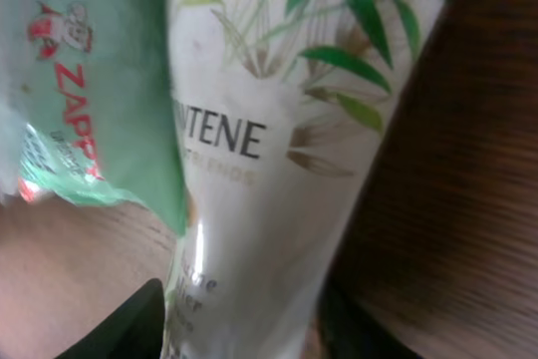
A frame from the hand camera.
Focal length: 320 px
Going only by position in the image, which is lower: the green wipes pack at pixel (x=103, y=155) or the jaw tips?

The jaw tips are lower in the image.

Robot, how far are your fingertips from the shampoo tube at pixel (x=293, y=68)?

The shampoo tube at pixel (x=293, y=68) sits 0.067 m from the gripper's fingertips.

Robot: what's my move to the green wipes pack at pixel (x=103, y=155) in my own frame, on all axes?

The move that takes the tool tip to the green wipes pack at pixel (x=103, y=155), in its own frame, is 0.032 m left, 0.044 m up and 0.000 m forward.

